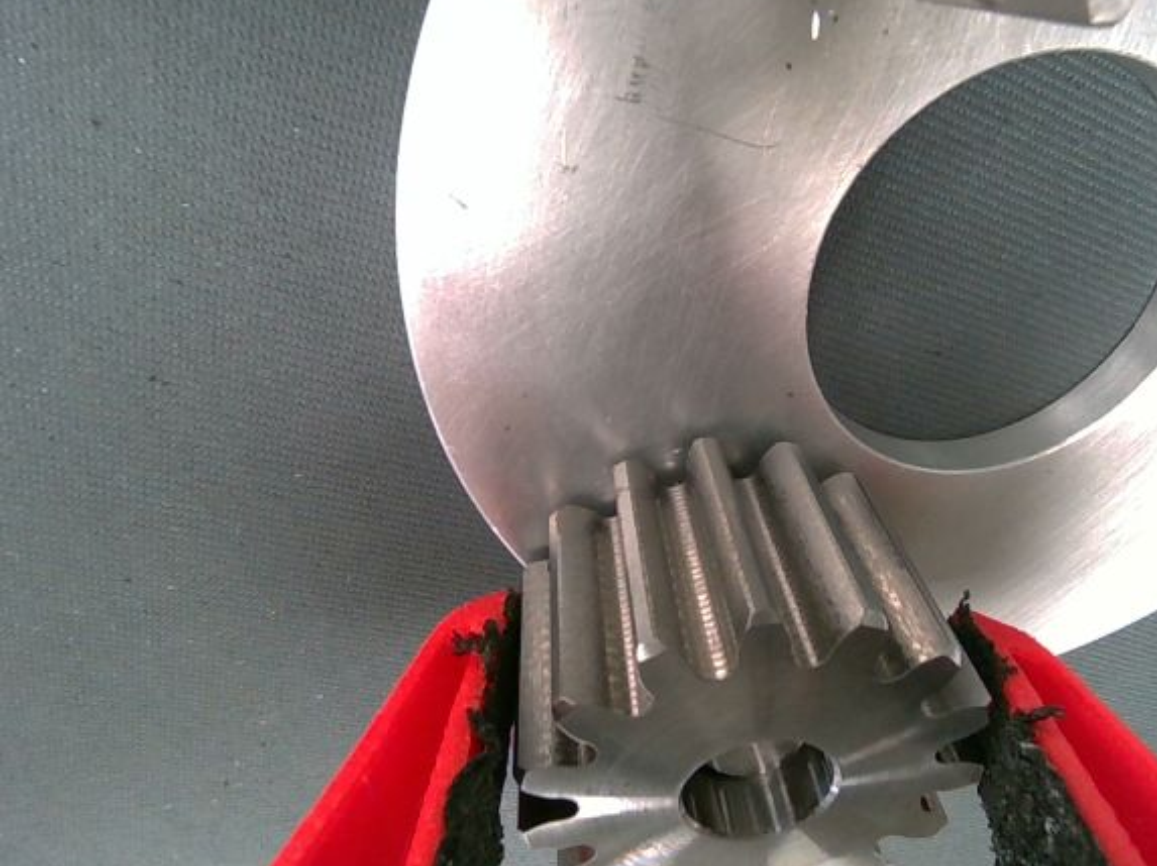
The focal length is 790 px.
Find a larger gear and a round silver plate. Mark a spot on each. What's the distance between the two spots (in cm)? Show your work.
Larger gear: pixel (738, 695), depth ~ 7.2 cm
Round silver plate: pixel (606, 249), depth ~ 8.1 cm
Offset in the image plane ~ 4.5 cm
Depth offset = 8.1 - 7.2 = 0.9 cm
Straight-line distance = sqrt(offset in the image plane**2 + depth offset**2) = sqrt(4.5**2 + 0.9**2) = 4.6 cm
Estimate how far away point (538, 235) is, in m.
0.079
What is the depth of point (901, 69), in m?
0.075
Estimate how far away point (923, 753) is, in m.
0.079
